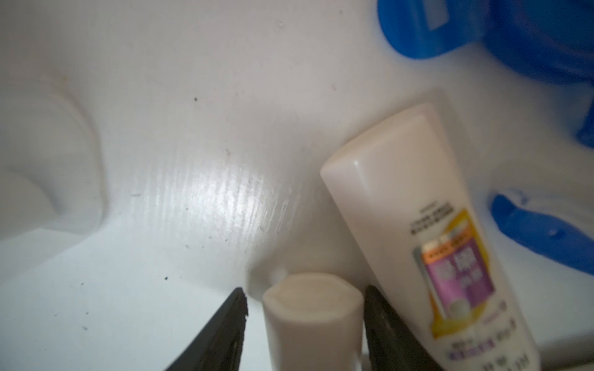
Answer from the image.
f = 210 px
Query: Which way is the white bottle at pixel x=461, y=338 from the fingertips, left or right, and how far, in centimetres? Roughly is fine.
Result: right 5
